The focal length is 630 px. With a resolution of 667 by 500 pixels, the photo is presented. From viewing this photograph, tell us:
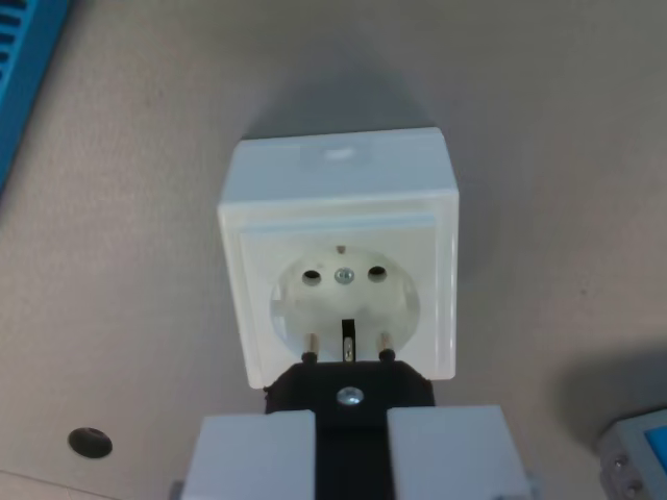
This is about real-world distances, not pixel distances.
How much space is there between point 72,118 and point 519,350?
0.17 meters

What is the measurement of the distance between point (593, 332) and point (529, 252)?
0.144 feet

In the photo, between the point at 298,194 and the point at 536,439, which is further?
the point at 536,439

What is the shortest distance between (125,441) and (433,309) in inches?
6.32

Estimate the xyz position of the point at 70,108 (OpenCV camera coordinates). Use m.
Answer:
(-0.081, -0.045, 0.193)

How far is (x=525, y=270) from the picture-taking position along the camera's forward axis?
220 millimetres

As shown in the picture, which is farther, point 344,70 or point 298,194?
point 344,70

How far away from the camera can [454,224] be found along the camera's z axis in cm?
15.9

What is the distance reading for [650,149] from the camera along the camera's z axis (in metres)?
0.20

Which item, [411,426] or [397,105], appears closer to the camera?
[411,426]

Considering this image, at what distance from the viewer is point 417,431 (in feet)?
0.35

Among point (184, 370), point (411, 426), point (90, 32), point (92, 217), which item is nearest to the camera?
point (411, 426)

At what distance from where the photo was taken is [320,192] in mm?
160

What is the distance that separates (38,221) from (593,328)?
19.8cm

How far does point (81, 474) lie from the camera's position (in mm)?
275

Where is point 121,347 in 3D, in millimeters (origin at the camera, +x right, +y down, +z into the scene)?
(-81, 35, 239)

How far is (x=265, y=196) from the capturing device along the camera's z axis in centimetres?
16.0

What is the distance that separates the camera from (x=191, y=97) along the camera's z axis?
191 mm

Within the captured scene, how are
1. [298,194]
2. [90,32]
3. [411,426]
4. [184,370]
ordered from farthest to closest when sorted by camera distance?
1. [184,370]
2. [90,32]
3. [298,194]
4. [411,426]

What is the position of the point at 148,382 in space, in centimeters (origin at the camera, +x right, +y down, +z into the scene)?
(-7.4, 5.0, 24.8)

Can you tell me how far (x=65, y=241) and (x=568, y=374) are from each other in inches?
7.48

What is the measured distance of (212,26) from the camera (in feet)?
0.59

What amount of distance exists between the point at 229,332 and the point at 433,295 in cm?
9.6
